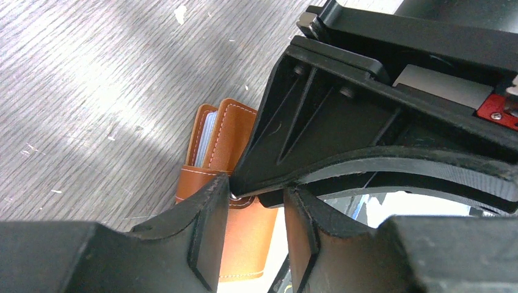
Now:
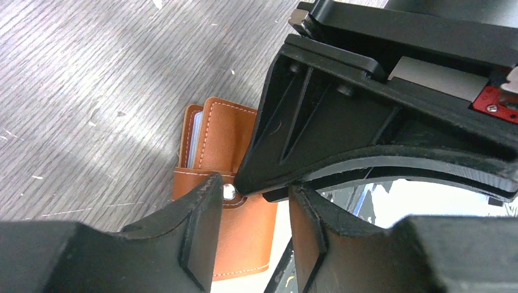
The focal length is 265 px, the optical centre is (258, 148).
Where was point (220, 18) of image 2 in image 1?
[238, 34]
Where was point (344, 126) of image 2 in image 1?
moved
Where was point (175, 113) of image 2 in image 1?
[191, 127]
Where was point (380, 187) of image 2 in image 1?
[375, 199]
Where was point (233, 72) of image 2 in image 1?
[247, 87]
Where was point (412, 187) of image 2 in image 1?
[402, 199]
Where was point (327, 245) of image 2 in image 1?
on the gripper
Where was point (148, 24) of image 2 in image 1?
[170, 39]
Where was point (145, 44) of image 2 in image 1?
[165, 59]
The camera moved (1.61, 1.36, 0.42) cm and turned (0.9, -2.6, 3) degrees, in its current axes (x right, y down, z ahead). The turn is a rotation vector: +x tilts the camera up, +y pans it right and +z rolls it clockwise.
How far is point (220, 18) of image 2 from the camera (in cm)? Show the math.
Same point in image 1: (238, 34)
Lens distortion: small
With the camera's turn undone = (238, 34) rotated by (-0.9, 2.6, -3) degrees = (244, 40)
Shift in x = 244 - 220 = 24 px
Pixels from centre = 244 - 258 = -14 px
Depth = (focal length * move right - pixels from centre * move ahead) / shift = (265 * 1.61 - (-14) * 0.42) / 24 = (426.65 - (-5.88)) / 24 = 432.53 / 24 = 18.0 cm
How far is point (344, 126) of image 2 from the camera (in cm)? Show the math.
Same point in image 1: it moved, so can't triangulate
Estimated depth ~ 10.8 cm
